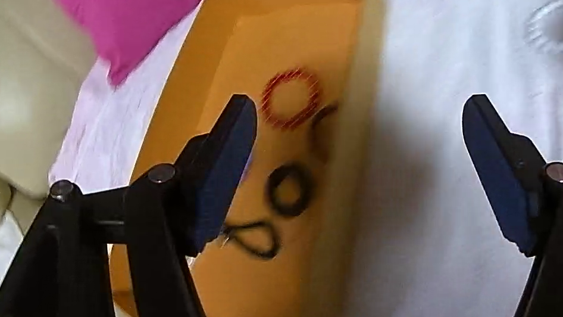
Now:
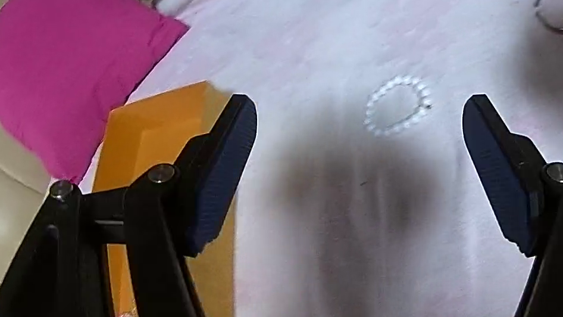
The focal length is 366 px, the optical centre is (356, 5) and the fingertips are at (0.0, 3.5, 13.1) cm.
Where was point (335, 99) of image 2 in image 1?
[493, 11]
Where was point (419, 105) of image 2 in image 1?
out of view
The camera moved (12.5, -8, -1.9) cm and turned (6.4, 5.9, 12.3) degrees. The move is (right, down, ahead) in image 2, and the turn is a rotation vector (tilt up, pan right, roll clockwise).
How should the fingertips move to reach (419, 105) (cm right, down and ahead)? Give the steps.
Same point in image 1: out of view, so can't triangulate
Depth ≈ 32.0 cm
Right of the camera ≈ 5.8 cm
Down from the camera ≈ 9.1 cm
Offset = (right, down, depth) - fingertips = (5.8, 9.1, 32.0) - (0.0, 3.5, 13.1) = (5.8, 5.6, 18.9) cm
Is that point where the fingertips would close? no
